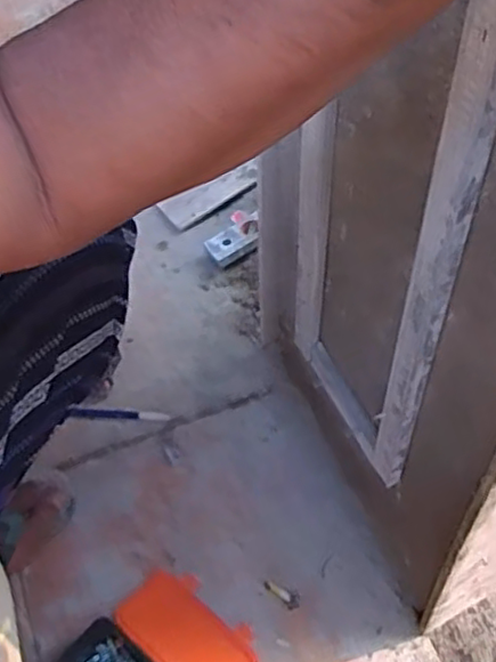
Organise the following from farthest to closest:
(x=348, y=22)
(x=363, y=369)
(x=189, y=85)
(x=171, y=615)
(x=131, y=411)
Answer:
(x=131, y=411)
(x=171, y=615)
(x=363, y=369)
(x=189, y=85)
(x=348, y=22)

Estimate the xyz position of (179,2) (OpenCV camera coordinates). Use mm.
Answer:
(-25, -120, 257)

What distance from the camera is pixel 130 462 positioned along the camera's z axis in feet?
2.876

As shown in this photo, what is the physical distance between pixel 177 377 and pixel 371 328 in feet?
1.243

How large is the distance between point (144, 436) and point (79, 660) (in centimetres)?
25.9

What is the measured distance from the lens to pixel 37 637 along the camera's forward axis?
76.4 centimetres

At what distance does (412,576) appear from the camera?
2.555 ft

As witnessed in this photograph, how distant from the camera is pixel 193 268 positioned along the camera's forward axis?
106.8 centimetres

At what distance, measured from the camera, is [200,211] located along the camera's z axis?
1.114 m

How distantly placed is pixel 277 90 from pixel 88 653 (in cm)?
65.4

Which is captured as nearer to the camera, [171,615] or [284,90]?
[284,90]

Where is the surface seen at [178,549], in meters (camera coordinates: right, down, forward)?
(-0.075, 0.240, 0.811)

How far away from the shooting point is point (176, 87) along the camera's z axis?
263 mm

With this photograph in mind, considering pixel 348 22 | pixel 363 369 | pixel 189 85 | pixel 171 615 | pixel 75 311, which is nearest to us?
pixel 348 22

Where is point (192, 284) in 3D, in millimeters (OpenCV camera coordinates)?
(-79, -69, 1047)

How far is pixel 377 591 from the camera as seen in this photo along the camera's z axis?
2.582ft

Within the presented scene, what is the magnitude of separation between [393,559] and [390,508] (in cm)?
9.1

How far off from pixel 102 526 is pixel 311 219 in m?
0.429

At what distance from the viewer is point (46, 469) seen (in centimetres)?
86.0

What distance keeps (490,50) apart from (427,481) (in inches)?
17.96

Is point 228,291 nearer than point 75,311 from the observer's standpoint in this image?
No

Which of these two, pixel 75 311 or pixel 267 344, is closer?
pixel 75 311

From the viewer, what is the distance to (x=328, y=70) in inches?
10.20
